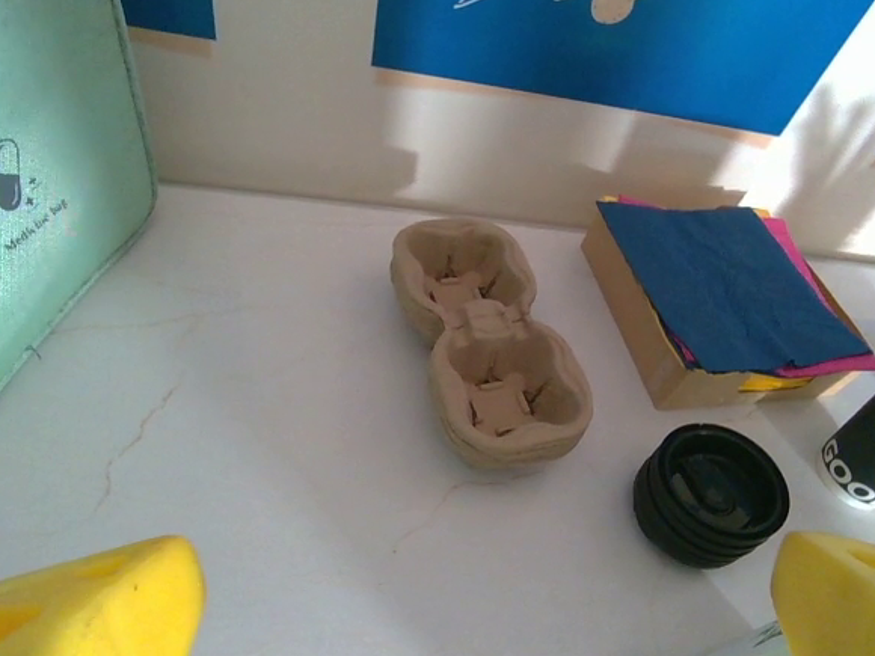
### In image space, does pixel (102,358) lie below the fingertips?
No.

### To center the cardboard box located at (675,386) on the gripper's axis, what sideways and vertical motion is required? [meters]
0.156 meters right, 0.166 meters down.

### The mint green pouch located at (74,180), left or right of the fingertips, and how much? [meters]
0.268 meters left.

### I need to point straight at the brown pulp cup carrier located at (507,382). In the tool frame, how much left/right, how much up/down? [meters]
0.020 meters right, 0.148 meters down.

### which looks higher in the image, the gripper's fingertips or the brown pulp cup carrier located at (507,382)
The brown pulp cup carrier located at (507,382).

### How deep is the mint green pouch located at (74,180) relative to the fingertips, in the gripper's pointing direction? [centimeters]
32.3 centimeters.

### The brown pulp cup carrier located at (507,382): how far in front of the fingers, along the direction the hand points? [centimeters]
32.3 centimeters.

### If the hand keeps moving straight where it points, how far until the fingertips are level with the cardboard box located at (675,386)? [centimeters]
34.8 centimeters.

